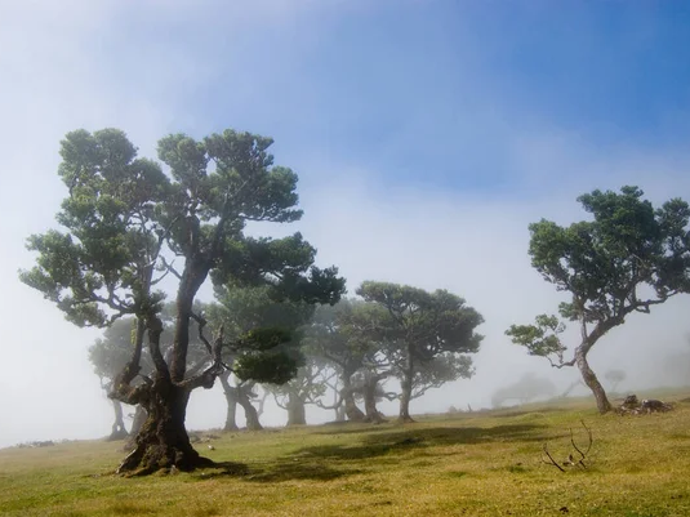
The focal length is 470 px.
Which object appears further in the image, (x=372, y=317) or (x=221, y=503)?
(x=372, y=317)

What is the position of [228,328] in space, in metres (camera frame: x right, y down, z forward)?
(-15.09, 9.06, 61.71)

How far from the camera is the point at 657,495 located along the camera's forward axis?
13222mm

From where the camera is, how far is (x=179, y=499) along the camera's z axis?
18.5m

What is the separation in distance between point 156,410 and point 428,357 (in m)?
46.1

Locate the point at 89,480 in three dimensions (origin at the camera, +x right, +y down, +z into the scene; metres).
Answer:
(-13.76, 11.96, 25.63)

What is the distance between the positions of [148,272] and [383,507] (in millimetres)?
24905

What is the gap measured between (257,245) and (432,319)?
34469 millimetres

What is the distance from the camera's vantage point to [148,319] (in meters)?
29.6

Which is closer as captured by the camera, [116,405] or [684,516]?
[684,516]

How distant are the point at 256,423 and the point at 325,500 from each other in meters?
52.9

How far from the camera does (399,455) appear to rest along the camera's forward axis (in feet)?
90.8

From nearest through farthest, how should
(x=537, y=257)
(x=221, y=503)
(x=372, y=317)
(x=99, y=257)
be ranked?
(x=221, y=503), (x=99, y=257), (x=537, y=257), (x=372, y=317)

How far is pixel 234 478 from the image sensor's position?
23395 millimetres

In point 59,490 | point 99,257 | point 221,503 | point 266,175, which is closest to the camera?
point 221,503

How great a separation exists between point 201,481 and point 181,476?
2629mm

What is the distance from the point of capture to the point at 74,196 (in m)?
31.9

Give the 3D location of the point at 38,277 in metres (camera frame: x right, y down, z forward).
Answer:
(-18.20, 1.15, 28.21)

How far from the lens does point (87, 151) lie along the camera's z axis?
34858 mm

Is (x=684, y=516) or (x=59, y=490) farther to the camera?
(x=59, y=490)

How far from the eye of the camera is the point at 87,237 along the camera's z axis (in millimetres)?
28108

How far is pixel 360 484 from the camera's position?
19.6 m

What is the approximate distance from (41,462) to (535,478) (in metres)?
43.0
